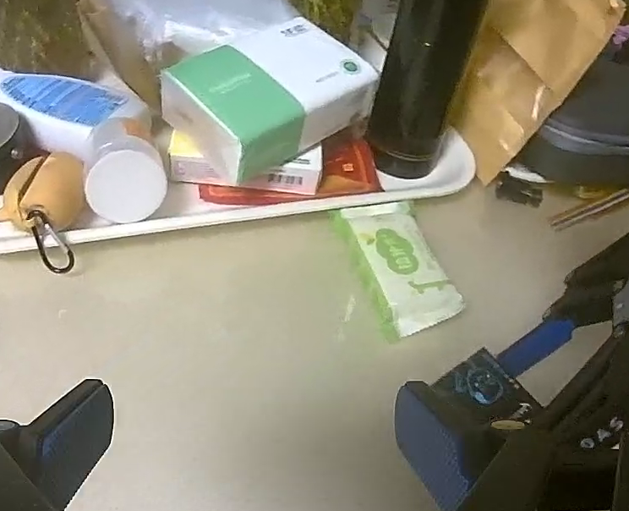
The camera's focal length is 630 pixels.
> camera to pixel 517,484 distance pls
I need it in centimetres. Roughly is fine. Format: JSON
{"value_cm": 8}
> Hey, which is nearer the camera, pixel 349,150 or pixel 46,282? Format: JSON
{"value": "pixel 46,282"}
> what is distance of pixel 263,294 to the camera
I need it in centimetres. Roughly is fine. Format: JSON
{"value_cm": 40}
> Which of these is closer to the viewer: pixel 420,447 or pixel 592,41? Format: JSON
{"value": "pixel 420,447"}
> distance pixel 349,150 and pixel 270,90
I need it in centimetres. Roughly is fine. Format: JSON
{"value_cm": 11}
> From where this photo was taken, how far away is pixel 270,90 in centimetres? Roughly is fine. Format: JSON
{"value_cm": 41}
